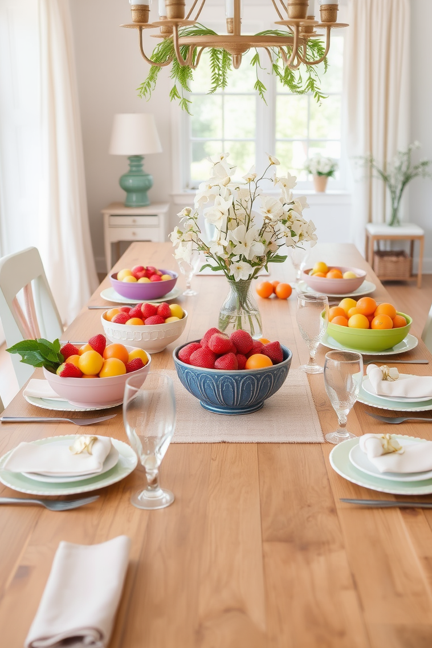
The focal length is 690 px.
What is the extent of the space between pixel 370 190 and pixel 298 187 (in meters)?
0.64

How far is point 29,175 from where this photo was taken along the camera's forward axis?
474 centimetres

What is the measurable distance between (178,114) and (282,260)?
424 centimetres

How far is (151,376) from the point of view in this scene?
1173 millimetres

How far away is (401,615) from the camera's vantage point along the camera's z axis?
937 millimetres

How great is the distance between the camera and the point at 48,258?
478cm

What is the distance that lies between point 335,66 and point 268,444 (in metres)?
4.94

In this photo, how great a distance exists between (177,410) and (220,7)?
472 centimetres

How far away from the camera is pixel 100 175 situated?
5.82 m

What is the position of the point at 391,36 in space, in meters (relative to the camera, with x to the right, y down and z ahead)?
(1.40, -2.29, 5.36)

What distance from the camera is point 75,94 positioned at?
493 centimetres

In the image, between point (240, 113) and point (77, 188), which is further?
point (240, 113)

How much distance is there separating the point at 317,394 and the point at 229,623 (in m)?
0.81

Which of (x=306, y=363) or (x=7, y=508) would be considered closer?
(x=7, y=508)

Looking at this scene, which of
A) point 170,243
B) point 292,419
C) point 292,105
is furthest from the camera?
point 292,105

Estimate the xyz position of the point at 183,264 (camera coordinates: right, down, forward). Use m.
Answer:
(-0.12, -0.22, 2.58)

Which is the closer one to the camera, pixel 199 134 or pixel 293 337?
pixel 293 337

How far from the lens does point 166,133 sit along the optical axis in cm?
573

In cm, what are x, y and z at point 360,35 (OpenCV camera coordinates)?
(115, -231, 537)

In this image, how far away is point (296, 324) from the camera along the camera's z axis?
7.27ft

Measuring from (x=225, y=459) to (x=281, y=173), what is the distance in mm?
4827

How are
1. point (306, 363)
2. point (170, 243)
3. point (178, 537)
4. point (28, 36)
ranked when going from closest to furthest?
point (178, 537) < point (306, 363) < point (170, 243) < point (28, 36)

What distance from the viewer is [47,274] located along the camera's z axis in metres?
4.90
